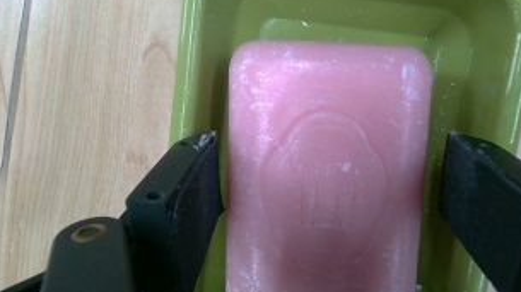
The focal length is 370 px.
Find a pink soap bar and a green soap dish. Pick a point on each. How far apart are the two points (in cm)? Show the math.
Pink soap bar: pixel (330, 98), depth ≈ 7.7 cm
Green soap dish: pixel (443, 0), depth ≈ 9.9 cm
Gap across the image ≈ 4.4 cm
Depth gap = 9.9 - 7.7 = 2.2 cm
Distance = √(gap across the image² + depth gap²) = √(4.4² + 2.2²) = 4.9 cm
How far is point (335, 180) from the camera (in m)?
0.08
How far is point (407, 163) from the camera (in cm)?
7.7
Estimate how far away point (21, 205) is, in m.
0.14
